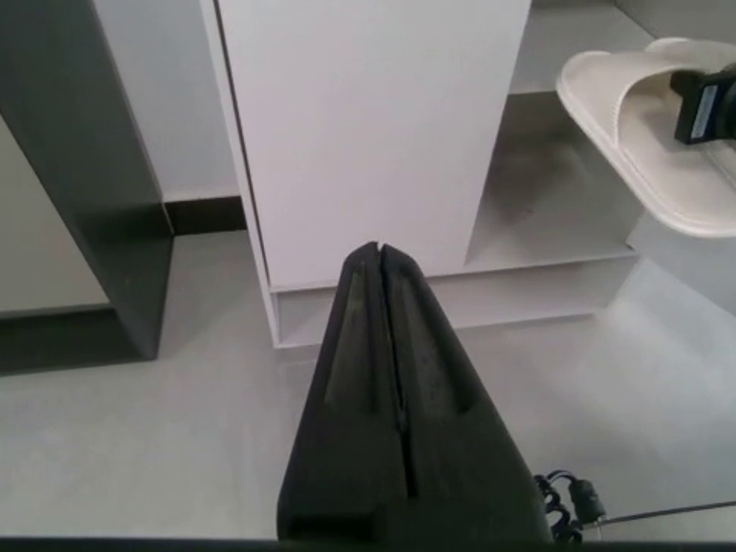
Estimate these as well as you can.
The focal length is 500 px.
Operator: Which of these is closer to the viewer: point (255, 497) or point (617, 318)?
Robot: point (255, 497)
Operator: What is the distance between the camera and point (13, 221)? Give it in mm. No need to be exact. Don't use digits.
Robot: three hundred seventy-five millimetres
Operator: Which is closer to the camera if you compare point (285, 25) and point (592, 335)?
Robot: point (285, 25)
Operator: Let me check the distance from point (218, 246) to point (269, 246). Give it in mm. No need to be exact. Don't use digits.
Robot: two hundred forty-three millimetres
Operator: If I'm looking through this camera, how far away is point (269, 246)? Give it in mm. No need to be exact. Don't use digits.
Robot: four hundred thirty-three millimetres
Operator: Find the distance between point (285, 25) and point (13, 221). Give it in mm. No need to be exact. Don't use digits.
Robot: two hundred sixty-two millimetres
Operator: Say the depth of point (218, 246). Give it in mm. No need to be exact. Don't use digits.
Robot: six hundred fifty millimetres
